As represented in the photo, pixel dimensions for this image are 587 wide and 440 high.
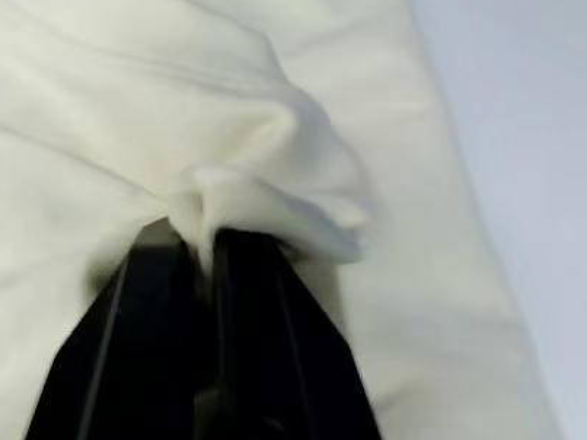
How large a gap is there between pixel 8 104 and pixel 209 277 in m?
0.071

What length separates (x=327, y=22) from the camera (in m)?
0.139

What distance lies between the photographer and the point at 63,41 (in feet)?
0.344

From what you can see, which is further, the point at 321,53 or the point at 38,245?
the point at 321,53

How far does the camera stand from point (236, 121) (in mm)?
91

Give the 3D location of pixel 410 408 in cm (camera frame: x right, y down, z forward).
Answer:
(2.1, 3.5, 8.6)

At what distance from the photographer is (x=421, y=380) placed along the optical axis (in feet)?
0.290

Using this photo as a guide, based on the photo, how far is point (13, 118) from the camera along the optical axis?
0.318ft

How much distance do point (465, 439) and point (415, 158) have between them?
0.202 feet

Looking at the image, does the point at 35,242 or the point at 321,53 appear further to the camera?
the point at 321,53

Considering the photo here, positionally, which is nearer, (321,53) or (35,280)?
(35,280)

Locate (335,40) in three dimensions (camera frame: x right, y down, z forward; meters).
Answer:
(0.012, -0.053, 0.133)

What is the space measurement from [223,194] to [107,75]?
0.166 feet

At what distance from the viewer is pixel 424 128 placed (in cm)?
12.1

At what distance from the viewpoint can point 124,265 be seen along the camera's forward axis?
0.216 feet

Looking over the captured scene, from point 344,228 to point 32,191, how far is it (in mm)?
67

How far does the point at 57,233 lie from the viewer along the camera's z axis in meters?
0.085

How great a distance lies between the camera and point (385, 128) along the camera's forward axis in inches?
4.49

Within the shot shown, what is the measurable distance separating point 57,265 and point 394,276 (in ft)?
0.227

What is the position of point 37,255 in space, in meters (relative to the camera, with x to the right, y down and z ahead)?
(-0.051, 0.007, 0.082)

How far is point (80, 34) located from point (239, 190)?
0.068 meters
